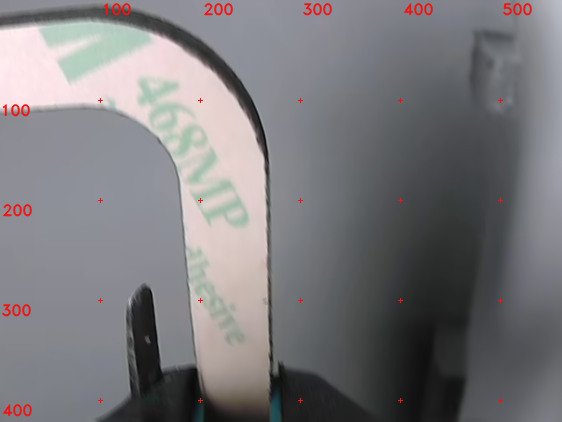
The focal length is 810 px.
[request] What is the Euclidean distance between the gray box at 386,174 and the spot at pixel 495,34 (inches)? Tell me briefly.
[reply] Just about 1.7 inches.
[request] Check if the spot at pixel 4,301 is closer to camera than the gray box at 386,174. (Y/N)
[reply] N
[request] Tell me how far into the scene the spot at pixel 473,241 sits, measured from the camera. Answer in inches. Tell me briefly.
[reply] Roughly 7.2 inches.
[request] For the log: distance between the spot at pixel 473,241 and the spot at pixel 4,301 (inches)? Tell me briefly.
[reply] roughly 5.3 inches
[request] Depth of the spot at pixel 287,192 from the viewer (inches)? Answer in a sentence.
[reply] That's 7.4 inches.
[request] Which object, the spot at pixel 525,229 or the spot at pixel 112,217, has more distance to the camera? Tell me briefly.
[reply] Looks like the spot at pixel 525,229.
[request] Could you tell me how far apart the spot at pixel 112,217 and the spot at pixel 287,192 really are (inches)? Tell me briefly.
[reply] Just about 1.9 inches.
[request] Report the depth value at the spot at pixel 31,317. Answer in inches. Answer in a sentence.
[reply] I'd say 8.8 inches.
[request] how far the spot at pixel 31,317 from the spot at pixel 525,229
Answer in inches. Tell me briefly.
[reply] Around 5.9 inches.
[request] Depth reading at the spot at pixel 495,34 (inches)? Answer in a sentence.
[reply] The camera is 6.3 inches from the spot at pixel 495,34.
